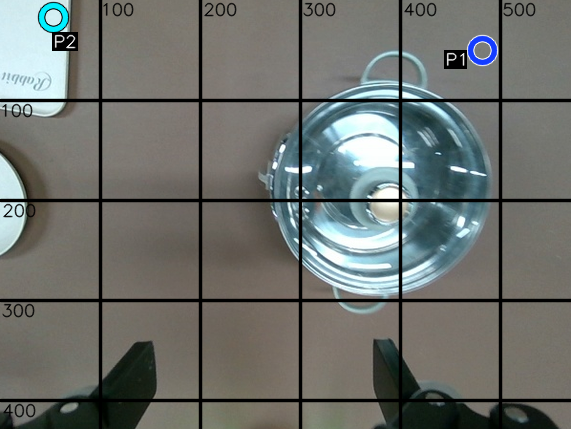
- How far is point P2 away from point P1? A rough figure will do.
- 59 centimeters
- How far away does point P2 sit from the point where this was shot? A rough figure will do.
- 52 centimeters
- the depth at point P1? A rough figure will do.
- 49 centimeters
